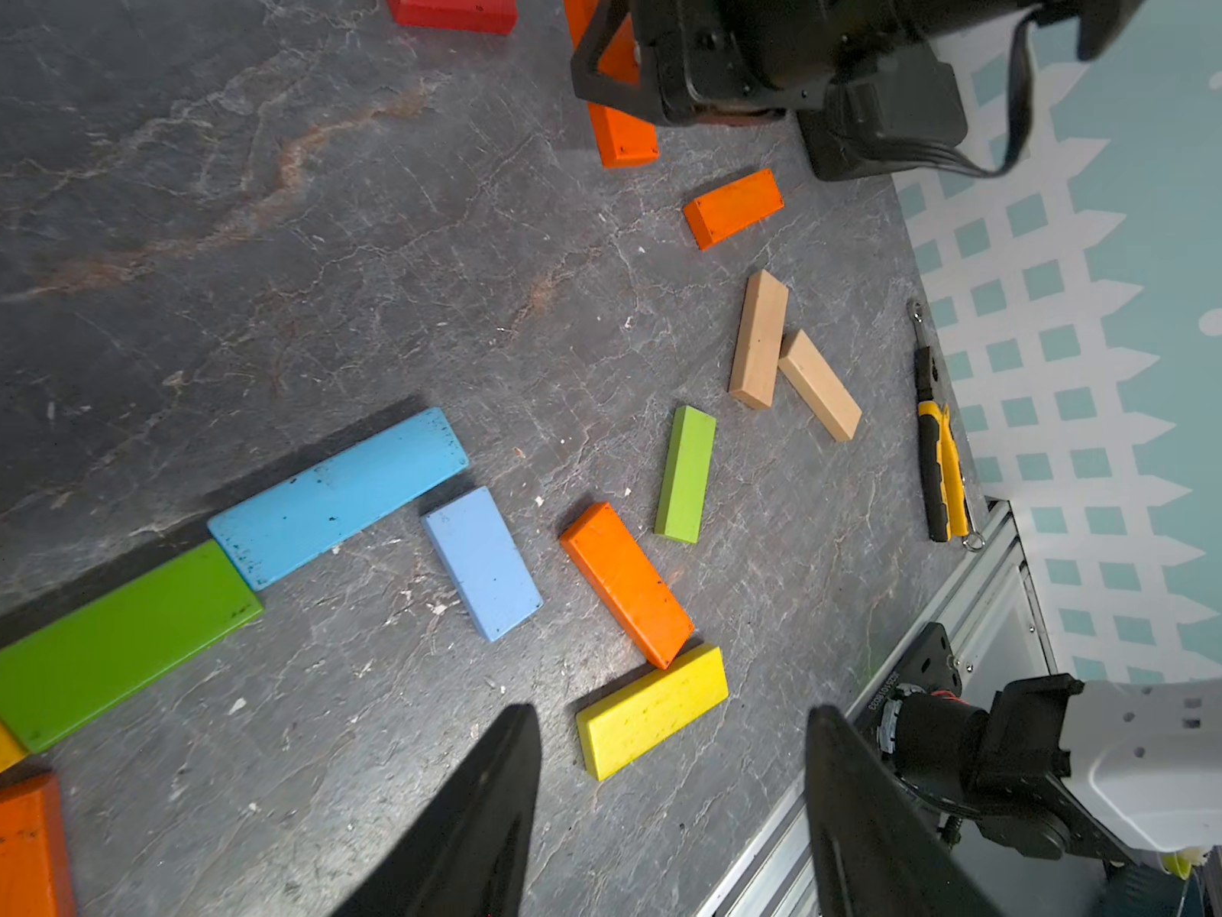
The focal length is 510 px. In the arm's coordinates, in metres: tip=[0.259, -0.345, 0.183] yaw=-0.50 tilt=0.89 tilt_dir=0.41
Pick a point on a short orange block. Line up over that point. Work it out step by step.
Short orange block: pixel (731, 208)
Spot straight below the gripper: (441, 628)
Error right in the picture: about 0.163 m
Error up in the picture: about 0.244 m
Picture right, in the arm's axes = (cos(yaw), sin(yaw)) = (cos(-0.50), sin(-0.50)) = (0.878, -0.479)
Picture up, in the arm's axes = (-sin(yaw), cos(yaw)) = (0.479, 0.878)
Move = error right * picture right + error up * picture up = 0.163 * (0.878, -0.479) + 0.244 * (0.479, 0.878) = (0.260, 0.136) m
New position = tip + move = (0.259, -0.345) + (0.260, 0.136) = (0.519, -0.209) m
Length of the move = sqrt(0.260^2 + 0.136^2) = 0.293 m
Lined up before the move (within 0.02 m)? 0.293 >= 0.02, so no
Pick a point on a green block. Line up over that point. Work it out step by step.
Green block: pixel (94, 657)
Spot straight below the gripper: (441, 628)
Error right in the picture: about -0.103 m
Error up in the picture: about 0.002 m
Picture right, in the arm's axes = (cos(yaw), sin(yaw)) = (cos(-0.50), sin(-0.50)) = (0.878, -0.479)
Picture up, in the arm's axes = (-sin(yaw), cos(yaw)) = (0.479, 0.878)
Move = error right * picture right + error up * picture up = -0.103 * (0.878, -0.479) + 0.002 * (0.479, 0.878) = (-0.089, 0.051) m
New position = tip + move = (0.259, -0.345) + (-0.089, 0.051) = (0.170, -0.294) m
Length of the move = sqrt((-0.089)^2 + 0.051^2) = 0.103 m
Lined up before the move (within 0.02 m)? 0.103 >= 0.02, so no
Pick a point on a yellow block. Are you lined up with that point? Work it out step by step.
Yellow block: pixel (624, 724)
Spot straight below the gripper: (441, 628)
Error right in the picture: about 0.087 m
Error up in the picture: about -0.049 m
Picture right, in the arm's axes = (cos(yaw), sin(yaw)) = (cos(-0.50), sin(-0.50)) = (0.878, -0.479)
Picture up, in the arm's axes = (-sin(yaw), cos(yaw)) = (0.479, 0.878)
Move = error right * picture right + error up * picture up = 0.087 * (0.878, -0.479) + (-0.049) * (0.479, 0.878) = (0.053, -0.085) m
New position = tip + move = (0.259, -0.345) + (0.053, -0.085) = (0.312, -0.430) m
Length of the move = sqrt(0.053^2 + (-0.085)^2) = 0.100 m
Lined up (within 0.02 m)? 0.100 >= 0.02, so no
